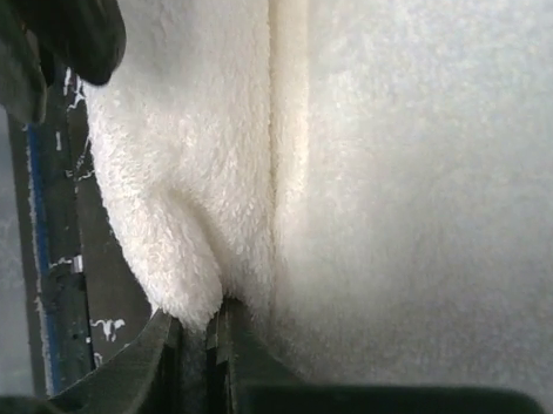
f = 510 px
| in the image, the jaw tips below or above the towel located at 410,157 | below |
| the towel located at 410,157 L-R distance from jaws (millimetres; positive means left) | -43 |
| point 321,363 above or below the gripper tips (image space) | below |
